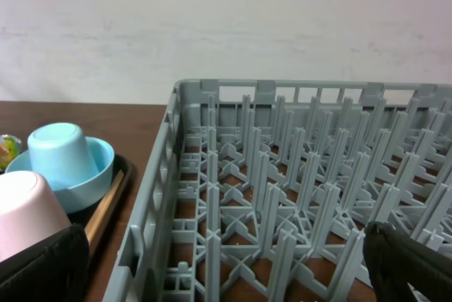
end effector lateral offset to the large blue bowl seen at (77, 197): left 16.0 centimetres
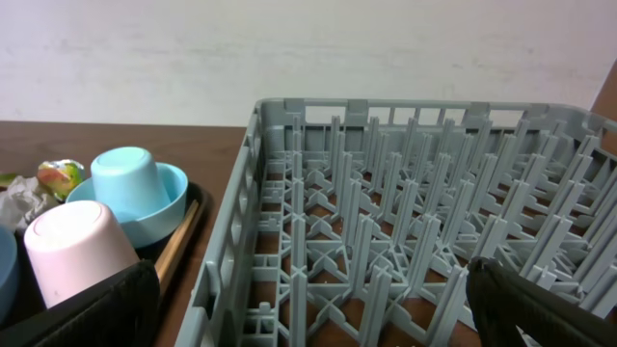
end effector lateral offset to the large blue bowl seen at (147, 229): left 16.0 centimetres
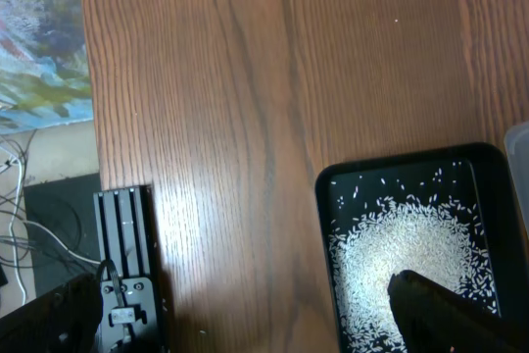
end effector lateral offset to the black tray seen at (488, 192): right 25.5 centimetres
